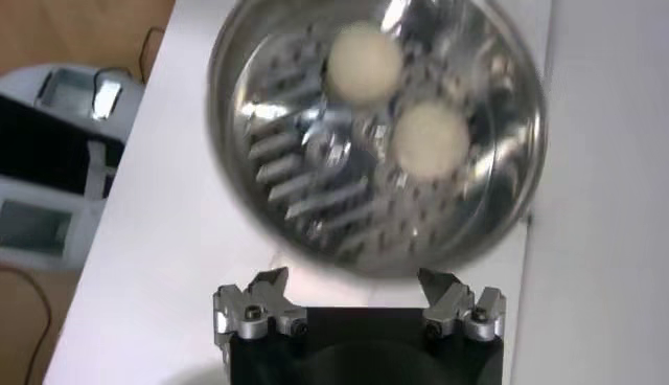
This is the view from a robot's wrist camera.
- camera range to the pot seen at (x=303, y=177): 34.2 cm.
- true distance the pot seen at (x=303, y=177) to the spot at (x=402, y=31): 19.5 cm.
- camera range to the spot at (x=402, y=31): 37.5 cm.
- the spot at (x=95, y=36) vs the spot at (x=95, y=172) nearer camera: The spot at (x=95, y=172).
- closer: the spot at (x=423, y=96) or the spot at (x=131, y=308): The spot at (x=423, y=96).
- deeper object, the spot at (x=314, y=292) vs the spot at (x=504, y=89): The spot at (x=314, y=292).
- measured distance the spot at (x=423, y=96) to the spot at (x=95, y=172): 89.6 cm.
